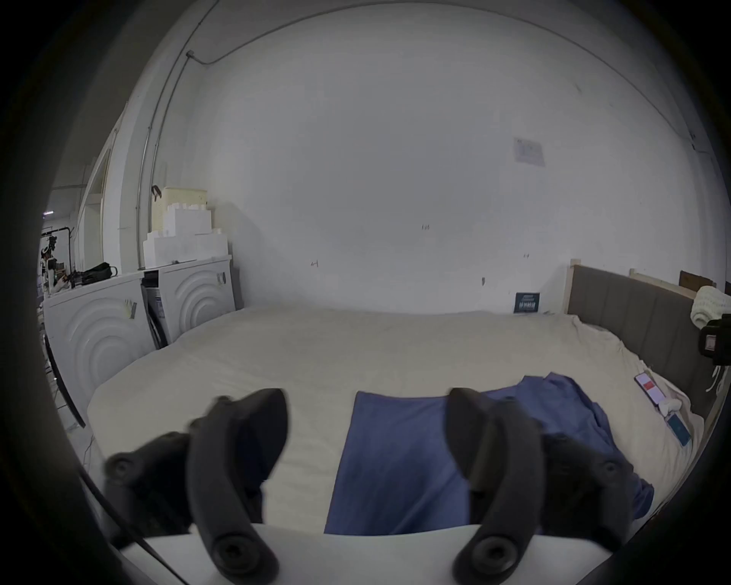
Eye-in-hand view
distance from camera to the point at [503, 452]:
48 mm.
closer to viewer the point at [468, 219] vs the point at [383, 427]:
The point at [383, 427].
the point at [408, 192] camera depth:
1071 mm.
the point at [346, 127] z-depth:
1035 mm.
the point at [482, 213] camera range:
1017 mm.
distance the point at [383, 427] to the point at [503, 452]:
416 mm.
